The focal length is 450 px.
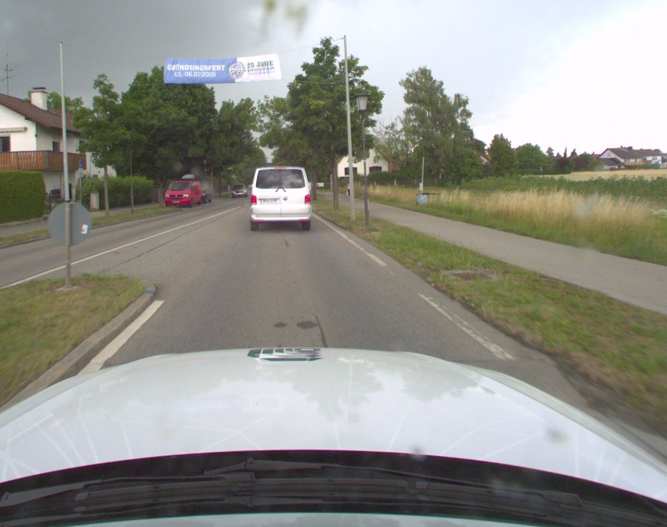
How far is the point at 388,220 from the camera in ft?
56.1

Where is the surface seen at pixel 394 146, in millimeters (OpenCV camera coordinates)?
(8476, -16457, 63604)

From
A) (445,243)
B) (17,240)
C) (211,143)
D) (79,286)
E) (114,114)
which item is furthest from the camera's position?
(211,143)

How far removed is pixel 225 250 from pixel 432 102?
60231mm

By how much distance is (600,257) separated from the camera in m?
9.52

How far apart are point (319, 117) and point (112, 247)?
12.5 m

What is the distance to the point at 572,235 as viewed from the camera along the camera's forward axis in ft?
38.7

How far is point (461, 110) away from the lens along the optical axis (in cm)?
6097

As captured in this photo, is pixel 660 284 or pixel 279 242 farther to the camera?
pixel 279 242

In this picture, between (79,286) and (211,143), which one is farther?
(211,143)

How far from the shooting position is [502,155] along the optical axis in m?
65.5

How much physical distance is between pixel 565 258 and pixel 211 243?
24.9 ft

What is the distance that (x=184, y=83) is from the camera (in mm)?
15354

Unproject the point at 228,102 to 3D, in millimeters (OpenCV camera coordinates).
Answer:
(-10898, -16196, 43217)

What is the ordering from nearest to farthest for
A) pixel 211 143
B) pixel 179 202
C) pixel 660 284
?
1. pixel 660 284
2. pixel 179 202
3. pixel 211 143

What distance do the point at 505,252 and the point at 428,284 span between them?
365 centimetres

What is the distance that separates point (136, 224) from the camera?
17645 mm

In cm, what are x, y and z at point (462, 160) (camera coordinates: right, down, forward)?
(1790, -1444, 6424)

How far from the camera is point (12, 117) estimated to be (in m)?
26.7

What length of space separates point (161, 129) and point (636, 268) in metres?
22.2

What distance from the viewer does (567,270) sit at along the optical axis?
7.86 metres

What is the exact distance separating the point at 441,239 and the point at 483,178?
162 feet

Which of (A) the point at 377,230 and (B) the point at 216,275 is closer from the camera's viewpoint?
(B) the point at 216,275
